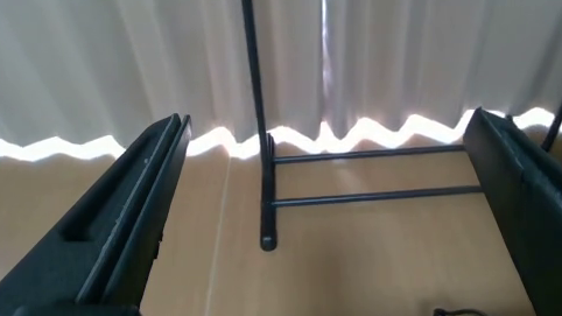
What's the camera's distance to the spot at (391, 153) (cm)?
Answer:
113.5cm.
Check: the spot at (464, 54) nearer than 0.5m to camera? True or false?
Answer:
False.
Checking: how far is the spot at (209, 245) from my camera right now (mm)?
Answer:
976mm.
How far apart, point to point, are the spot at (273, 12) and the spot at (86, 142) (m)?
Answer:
0.751m.
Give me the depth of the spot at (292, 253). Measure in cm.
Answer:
93.4cm.
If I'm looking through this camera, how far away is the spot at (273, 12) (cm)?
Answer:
95.9cm.
